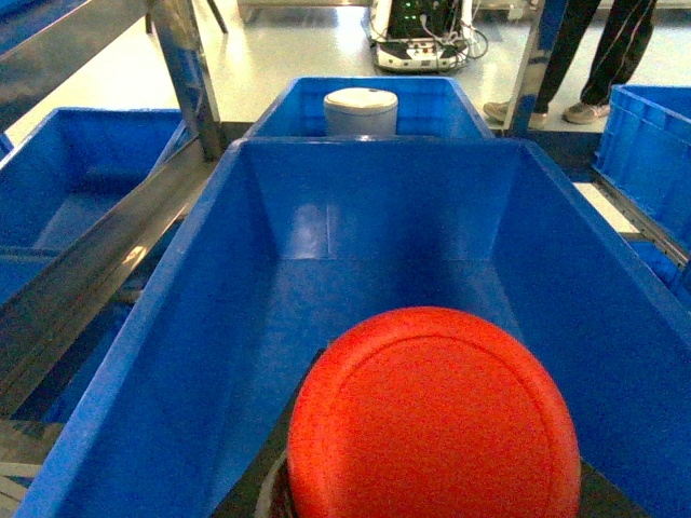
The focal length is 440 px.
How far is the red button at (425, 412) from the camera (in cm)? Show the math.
Real span ≈ 4.1 cm
Edge pixels: (293, 412), (568, 412)
Span in the image = 568 - 293 = 275 px
Distance = focal length × real span / span in the image = 440 × 4.1 / 275 = 6.6 cm
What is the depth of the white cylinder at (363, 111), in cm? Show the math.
Real span ≈ 14.1 cm
Edge pixels: (324, 111), (396, 112)
Span in the image = √((396 - 324)² + (112 - 111)²) = 72 px
Distance = focal length × real span / span in the image = 440 × 14.1 / 72 = 86.2 cm
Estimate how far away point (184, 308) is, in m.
0.32
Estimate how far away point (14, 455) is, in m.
0.39
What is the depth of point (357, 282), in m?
0.57
